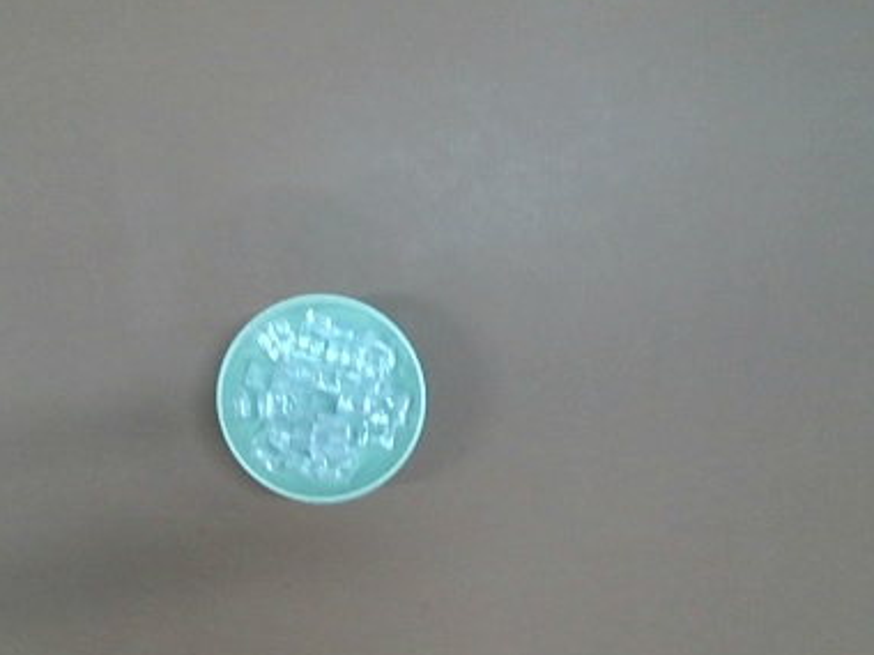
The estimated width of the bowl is 13.7 cm.
